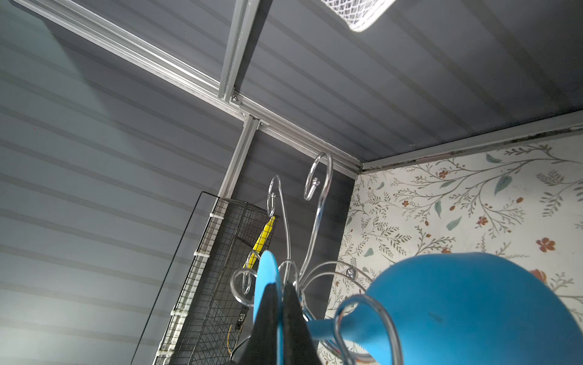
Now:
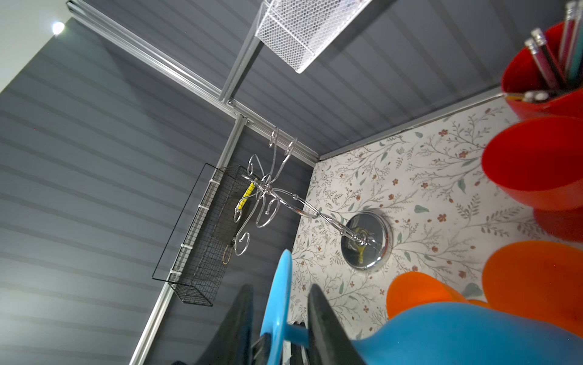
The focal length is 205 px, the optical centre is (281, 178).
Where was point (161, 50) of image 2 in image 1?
[131, 31]
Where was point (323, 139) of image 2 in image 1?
[369, 142]
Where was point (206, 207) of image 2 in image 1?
[205, 254]
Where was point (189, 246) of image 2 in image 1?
[183, 313]
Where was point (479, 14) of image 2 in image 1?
out of view
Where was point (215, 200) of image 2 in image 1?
[218, 242]
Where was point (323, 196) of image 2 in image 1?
[374, 231]
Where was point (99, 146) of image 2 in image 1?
[51, 179]
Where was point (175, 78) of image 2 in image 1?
[156, 71]
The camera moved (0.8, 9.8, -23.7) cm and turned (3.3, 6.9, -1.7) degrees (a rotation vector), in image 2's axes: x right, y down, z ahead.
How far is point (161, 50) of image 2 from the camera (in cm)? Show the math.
In image 1: (131, 31)
Lens distortion: small, but non-square pixels can throw off triangulation
Depth ≈ 67.2 cm
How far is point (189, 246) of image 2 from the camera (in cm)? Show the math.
In image 1: (183, 313)
Lens distortion: small, but non-square pixels can throw off triangulation
Depth ≈ 65.1 cm
